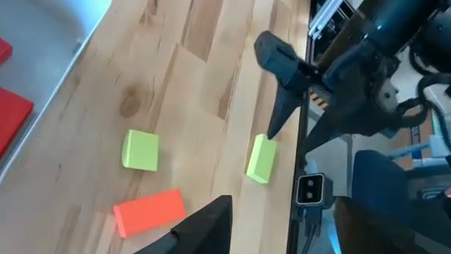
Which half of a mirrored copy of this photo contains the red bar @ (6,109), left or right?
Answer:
right
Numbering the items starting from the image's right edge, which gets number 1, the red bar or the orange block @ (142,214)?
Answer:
the orange block
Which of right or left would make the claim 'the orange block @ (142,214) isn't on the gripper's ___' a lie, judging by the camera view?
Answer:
left
